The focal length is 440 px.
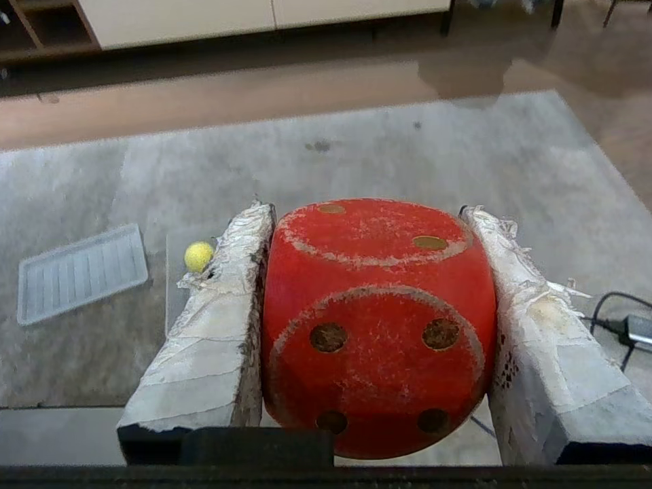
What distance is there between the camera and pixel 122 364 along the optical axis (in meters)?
0.839

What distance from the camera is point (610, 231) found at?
96.1cm

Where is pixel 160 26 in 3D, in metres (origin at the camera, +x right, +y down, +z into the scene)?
(-0.541, -0.712, 1.428)

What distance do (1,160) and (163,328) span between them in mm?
885

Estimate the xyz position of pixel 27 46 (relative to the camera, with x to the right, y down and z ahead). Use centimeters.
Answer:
(-98.9, -65.6, 144.6)

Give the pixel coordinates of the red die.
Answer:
[377, 319]

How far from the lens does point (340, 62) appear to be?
1513 mm

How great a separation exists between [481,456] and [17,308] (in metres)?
0.962

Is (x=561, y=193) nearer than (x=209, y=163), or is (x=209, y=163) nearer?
(x=561, y=193)

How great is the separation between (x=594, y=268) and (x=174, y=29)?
1.411 m

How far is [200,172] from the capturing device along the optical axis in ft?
3.866

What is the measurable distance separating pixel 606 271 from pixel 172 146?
1.141m

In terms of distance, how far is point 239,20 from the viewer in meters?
1.434

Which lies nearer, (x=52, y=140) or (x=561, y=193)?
(x=561, y=193)

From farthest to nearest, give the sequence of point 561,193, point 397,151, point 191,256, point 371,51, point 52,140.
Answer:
point 371,51 > point 52,140 > point 397,151 > point 561,193 > point 191,256

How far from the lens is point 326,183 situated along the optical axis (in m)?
1.119

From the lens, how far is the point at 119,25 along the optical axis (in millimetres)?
1413

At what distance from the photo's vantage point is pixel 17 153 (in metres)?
1.297
